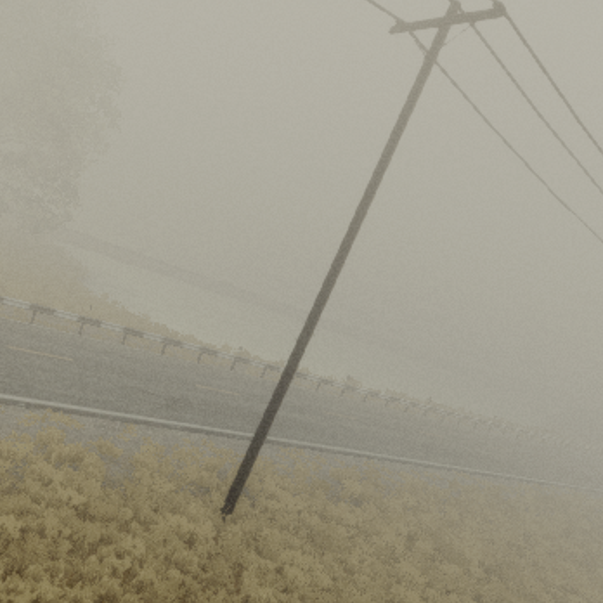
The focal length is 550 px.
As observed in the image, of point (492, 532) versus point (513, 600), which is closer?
point (513, 600)

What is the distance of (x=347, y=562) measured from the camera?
13609mm

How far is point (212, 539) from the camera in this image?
37.3 ft

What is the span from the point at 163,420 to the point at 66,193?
2132 cm

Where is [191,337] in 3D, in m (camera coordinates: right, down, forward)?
(-6.19, 2.03, 29.85)

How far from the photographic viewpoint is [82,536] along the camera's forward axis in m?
9.76

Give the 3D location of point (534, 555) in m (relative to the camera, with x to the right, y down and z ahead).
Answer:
(7.98, 8.97, 20.23)

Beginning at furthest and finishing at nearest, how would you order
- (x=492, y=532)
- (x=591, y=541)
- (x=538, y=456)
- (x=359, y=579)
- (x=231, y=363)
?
(x=538, y=456)
(x=231, y=363)
(x=591, y=541)
(x=492, y=532)
(x=359, y=579)

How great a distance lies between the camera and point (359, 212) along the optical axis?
12384mm

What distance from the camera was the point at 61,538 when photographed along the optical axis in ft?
30.8

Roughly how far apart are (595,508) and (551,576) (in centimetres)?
1678

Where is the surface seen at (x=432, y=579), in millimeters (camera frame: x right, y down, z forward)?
(3312, 7309, 14666)

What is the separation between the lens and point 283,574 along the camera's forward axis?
11626 mm

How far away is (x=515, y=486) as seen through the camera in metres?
29.8

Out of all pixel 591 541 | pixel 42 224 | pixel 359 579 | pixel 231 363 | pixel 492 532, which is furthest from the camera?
pixel 42 224

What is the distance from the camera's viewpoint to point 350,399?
32.7 meters

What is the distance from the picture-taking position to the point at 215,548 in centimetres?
1123

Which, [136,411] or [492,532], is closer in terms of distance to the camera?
[136,411]

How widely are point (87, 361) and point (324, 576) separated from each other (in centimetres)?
1126
